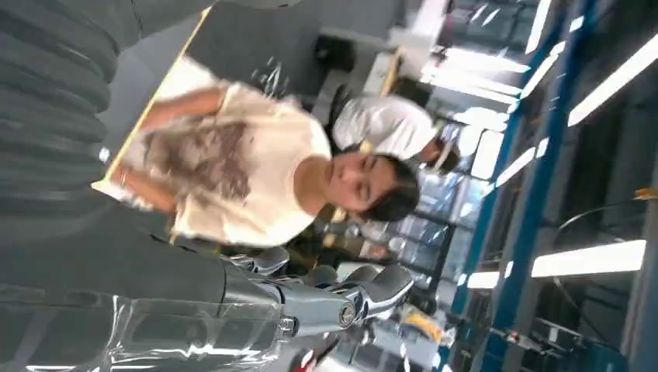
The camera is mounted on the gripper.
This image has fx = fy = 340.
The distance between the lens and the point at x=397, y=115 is 2.0 m.
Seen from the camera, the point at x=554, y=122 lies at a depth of 3.8 m.
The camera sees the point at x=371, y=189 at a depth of 0.8 m.
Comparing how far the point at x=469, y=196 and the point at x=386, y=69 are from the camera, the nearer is the point at x=386, y=69.
